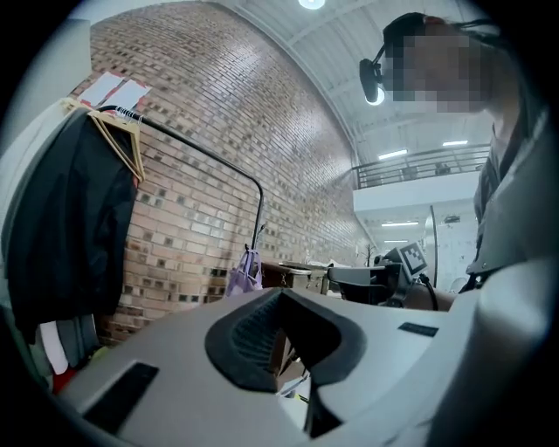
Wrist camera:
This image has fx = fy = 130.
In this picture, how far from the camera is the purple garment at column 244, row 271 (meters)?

roughly 0.680m

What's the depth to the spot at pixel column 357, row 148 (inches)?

roughly 172.6in

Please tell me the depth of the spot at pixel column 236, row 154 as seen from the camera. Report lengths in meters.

roughly 0.919m

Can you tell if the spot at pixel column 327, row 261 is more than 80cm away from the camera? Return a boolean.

true

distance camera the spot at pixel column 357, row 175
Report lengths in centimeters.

roughly 371.9cm

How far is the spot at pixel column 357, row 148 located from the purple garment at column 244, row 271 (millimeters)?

roughly 5885mm

